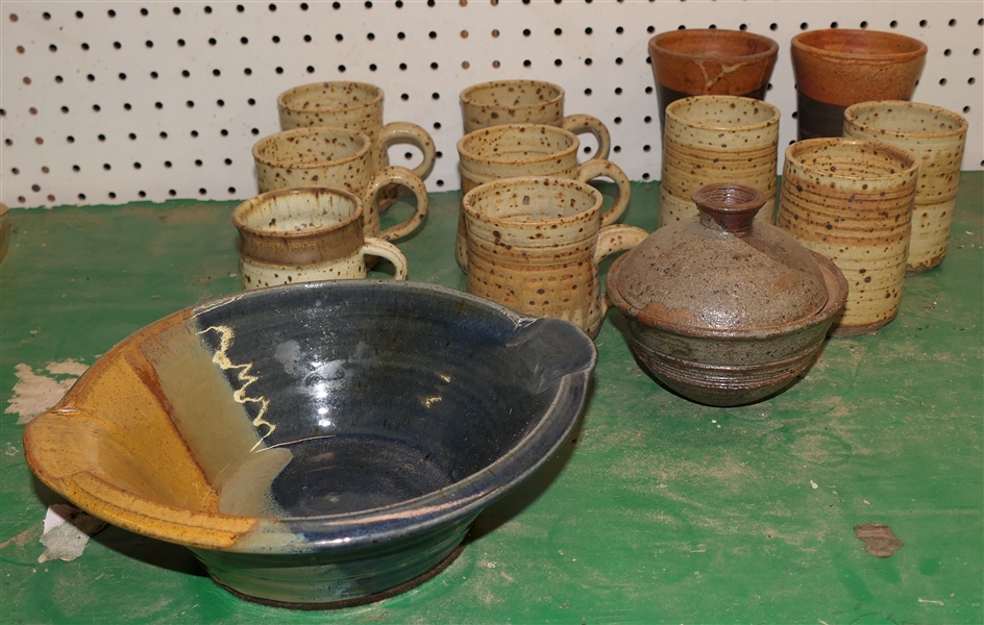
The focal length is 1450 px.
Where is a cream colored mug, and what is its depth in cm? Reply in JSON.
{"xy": [542, 248], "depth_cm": 90.9}
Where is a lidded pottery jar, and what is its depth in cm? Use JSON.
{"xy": [727, 300], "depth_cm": 84.3}
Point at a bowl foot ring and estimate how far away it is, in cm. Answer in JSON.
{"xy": [355, 599], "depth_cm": 77.1}
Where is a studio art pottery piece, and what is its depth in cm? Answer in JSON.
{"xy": [316, 430], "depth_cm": 85.7}
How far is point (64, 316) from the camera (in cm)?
105.6
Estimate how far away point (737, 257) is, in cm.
85.5
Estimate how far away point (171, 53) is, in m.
1.205
